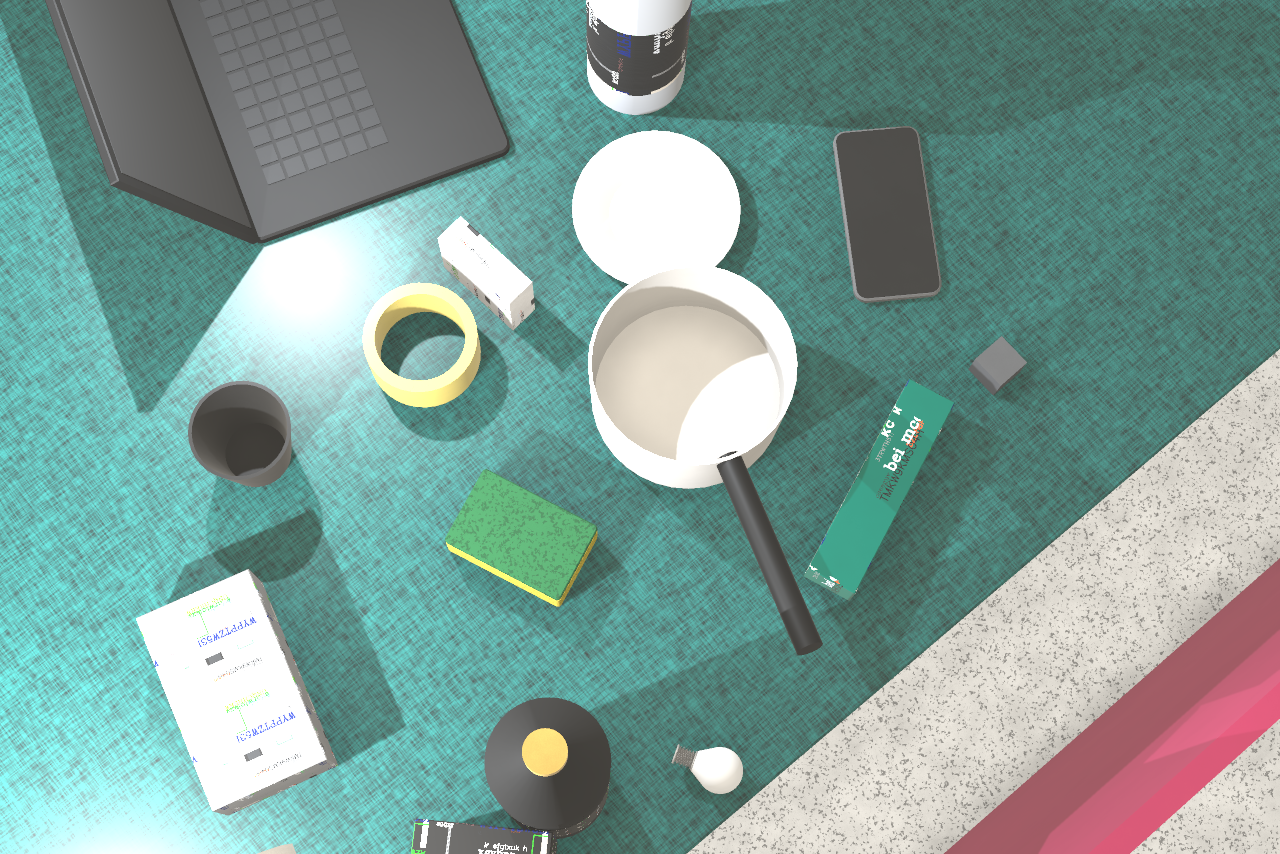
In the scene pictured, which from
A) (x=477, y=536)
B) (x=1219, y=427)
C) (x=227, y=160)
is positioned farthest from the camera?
(x=1219, y=427)

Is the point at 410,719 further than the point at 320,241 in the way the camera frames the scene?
No

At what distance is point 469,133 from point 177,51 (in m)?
0.264

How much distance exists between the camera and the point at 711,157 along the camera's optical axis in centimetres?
164.1

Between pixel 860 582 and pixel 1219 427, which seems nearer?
pixel 860 582

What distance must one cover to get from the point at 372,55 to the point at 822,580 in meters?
0.613

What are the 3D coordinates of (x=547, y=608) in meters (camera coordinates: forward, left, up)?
(1.555, 0.077, -0.151)

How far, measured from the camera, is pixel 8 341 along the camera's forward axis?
160.3 centimetres

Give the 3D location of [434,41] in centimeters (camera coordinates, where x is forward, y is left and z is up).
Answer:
(167.0, 18.4, 34.5)

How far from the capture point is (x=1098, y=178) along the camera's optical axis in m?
1.664

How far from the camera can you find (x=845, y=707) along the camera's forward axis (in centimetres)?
154.0

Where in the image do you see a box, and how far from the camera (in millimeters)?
[236, 693], 1466 millimeters

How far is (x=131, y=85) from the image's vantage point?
1512 mm

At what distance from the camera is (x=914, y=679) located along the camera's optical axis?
218.9 cm

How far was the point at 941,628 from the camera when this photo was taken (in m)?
1.559

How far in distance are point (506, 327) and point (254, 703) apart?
1.270ft

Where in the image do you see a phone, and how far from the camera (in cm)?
[886,214], 164.2 cm

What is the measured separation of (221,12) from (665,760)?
0.769 metres

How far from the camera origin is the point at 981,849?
191.1 cm
